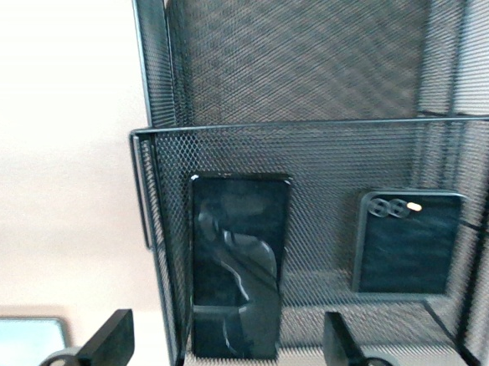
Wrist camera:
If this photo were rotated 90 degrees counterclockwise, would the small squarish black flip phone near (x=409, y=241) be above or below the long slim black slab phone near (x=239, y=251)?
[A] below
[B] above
B

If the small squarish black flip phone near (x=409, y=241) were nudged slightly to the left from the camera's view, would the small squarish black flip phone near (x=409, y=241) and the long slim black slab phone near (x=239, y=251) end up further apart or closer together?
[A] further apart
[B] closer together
B

